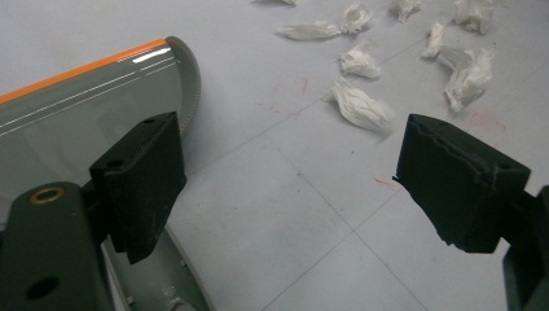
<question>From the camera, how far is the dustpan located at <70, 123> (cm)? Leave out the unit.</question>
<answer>20.5</answer>
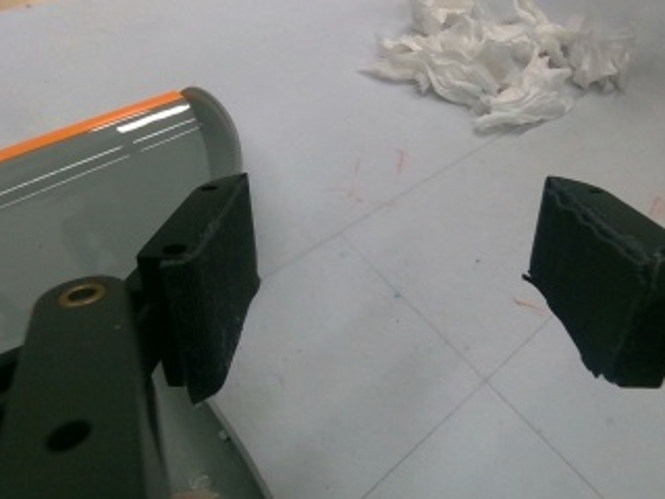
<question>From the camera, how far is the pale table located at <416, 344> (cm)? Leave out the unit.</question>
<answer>18.2</answer>
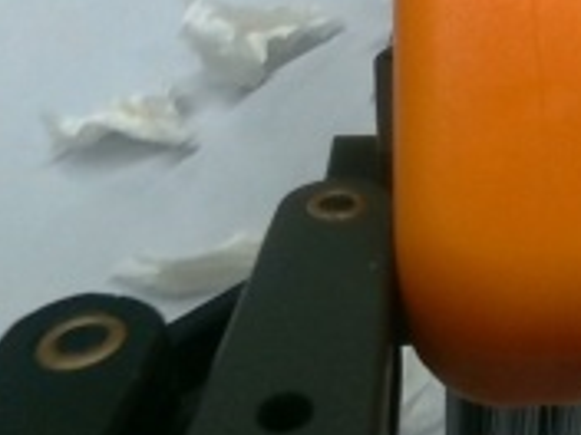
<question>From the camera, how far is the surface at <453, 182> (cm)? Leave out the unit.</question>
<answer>6.9</answer>
